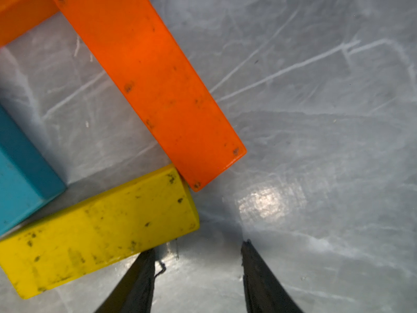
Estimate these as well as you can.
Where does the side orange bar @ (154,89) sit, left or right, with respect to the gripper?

left

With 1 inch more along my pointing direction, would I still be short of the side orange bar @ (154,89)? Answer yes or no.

no

